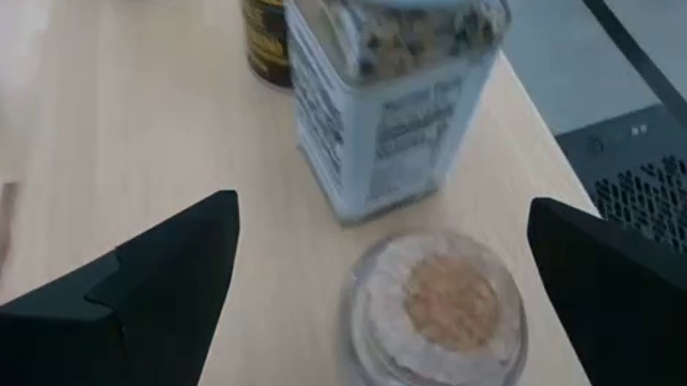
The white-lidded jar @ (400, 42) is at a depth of 4 inches.
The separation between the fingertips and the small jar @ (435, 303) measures 1 inch.
